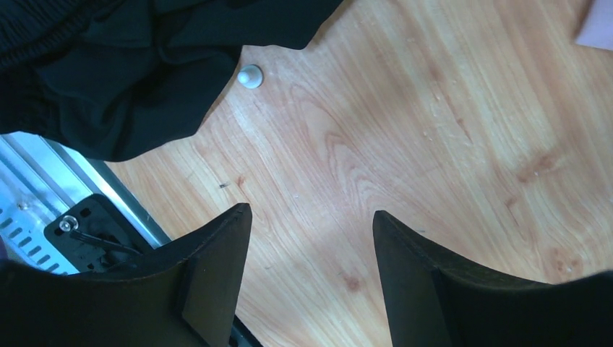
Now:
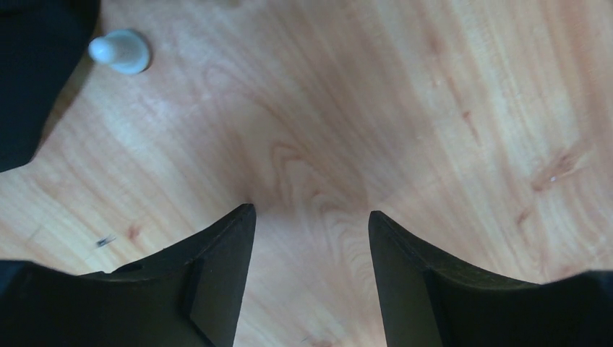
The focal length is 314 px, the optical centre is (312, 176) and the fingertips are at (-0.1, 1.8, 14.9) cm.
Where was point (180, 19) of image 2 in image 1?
[280, 59]
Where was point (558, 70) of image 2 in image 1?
[532, 92]
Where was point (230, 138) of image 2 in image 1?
[302, 127]
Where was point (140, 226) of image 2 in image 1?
[244, 178]
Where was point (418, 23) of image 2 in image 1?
[424, 60]
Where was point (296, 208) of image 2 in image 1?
[339, 176]
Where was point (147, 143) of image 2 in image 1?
[254, 127]
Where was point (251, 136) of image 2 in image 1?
[314, 127]
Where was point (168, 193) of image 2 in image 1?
[263, 158]
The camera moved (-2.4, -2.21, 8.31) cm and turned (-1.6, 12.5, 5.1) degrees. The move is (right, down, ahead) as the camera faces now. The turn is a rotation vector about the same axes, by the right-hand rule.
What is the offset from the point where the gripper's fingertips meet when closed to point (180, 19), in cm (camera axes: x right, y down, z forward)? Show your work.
Same point in image 1: (280, 59)
Lens distortion: small
Corrected for the turn = (280, 59) rotated by (1.6, -12.5, -5.1) degrees = (196, 49)
Parallax in y = 49 - 19 = 30 px
Pixels from centre = 49 - 176 = -127 px
Depth = (focal length * move down - pixels from centre * move ahead) / parallax = (314 * (-2.21) - (-127) * 8.31) / 30 = (-693.94 - (-1055.37)) / 30 = 361.43 / 30 = 12.0 cm
Right of the camera = (x - centre x) * depth / focal length = (180 - 312) * 12.0 / 314 = -5.0 cm
Down from the camera = (y - centre y) * depth / focal length = (19 - 176) * 12.0 / 314 = -6.0 cm
Offset = (right, down, depth) - fingertips = (-5.0, -6.0, 12.0) - (-0.1, 1.8, 14.9) = (-4.9, -7.8, -2.9) cm
Between the fingers? no
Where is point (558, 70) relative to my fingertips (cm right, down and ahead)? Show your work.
Same point in image 1: (532, 92)
Lens distortion: small
Corrected for the turn = (532, 92) rotated by (1.6, -12.5, -5.1) degrees = (436, 78)
Parallax in x = 436 - 558 = -122 px
Pixels from centre = 436 - 312 = 124 px
Depth = (focal length * move right - pixels from centre * move ahead) / parallax = (314 * (-2.4) - 124 * 8.31) / (-122) = (-753.6 - 1030.44) / (-122) = -1784.04 / (-122) = 14.6 cm
Right of the camera: about 11.7 cm
Down from the camera: about -5.0 cm
Offset = (right, down, depth) - fingertips = (11.7, -5.0, 14.6) - (-0.1, 1.8, 14.9) = (11.8, -6.8, -0.3) cm
Between the fingers? no
